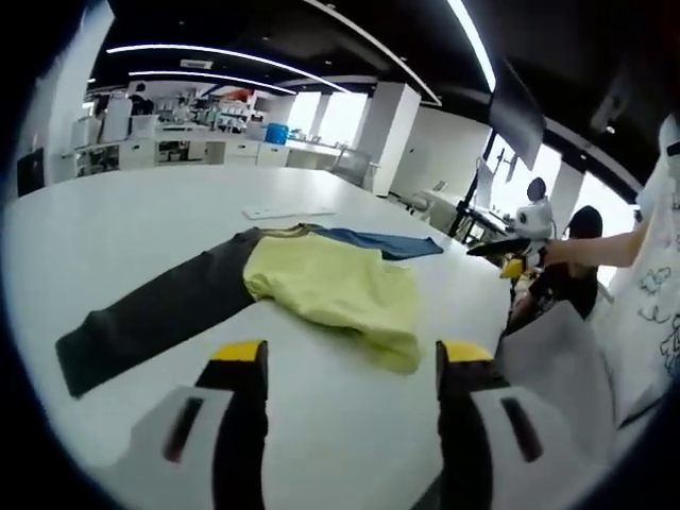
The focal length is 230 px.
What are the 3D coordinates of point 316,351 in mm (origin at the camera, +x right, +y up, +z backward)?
(-40, -123, -248)

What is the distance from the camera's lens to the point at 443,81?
120.24 inches

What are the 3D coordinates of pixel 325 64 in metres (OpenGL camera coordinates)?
(-0.530, 4.104, -3.705)

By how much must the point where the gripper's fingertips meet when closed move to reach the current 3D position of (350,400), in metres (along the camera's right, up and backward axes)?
(0.003, -0.111, -0.075)

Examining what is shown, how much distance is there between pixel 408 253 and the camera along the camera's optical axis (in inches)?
23.26

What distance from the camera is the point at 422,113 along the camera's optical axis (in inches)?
178.89

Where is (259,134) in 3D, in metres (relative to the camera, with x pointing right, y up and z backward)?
(-1.161, 1.479, -2.460)

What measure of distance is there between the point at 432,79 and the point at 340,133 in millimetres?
2777

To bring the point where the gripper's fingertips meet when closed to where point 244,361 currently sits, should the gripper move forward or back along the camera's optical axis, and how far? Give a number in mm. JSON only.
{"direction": "back", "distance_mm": 40}

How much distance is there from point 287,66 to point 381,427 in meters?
5.86

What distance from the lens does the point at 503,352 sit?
12.62 inches

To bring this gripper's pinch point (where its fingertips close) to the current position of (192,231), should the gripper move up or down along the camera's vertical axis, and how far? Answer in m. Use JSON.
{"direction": "up", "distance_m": 0.086}

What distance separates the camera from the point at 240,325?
0.790ft

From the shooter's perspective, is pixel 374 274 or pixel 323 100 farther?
pixel 323 100

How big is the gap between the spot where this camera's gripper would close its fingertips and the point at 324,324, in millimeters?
177

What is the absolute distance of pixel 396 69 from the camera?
3156 millimetres

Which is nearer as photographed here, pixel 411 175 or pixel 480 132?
pixel 480 132

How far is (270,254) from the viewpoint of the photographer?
38.7 cm

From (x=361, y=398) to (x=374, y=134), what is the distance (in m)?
4.77

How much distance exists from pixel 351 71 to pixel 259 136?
314.2cm

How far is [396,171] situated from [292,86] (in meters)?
4.27

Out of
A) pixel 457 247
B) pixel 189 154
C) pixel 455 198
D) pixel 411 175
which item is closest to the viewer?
pixel 457 247

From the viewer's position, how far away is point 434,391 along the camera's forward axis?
22.9 cm

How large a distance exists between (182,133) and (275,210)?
8.790 ft

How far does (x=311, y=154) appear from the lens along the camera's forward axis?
3.03 metres

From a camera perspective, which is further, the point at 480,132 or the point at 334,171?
the point at 480,132

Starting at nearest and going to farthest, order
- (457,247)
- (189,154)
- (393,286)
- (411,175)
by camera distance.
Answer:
(393,286) < (457,247) < (189,154) < (411,175)
